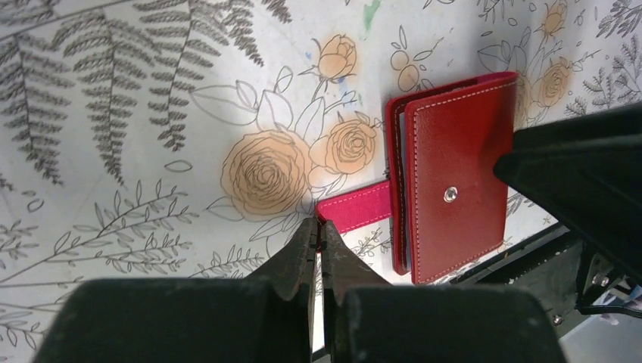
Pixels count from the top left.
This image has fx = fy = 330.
Estimate the camera's range to point (263, 83). (in mm)
126
What's the distance from my viewpoint to the metal snap @ (454, 193) in mm?
166
Which is the more faraway one, point (91, 116) or point (344, 221)?
point (344, 221)
Tell me the distance between the camera and point (553, 319). (in mm)
302
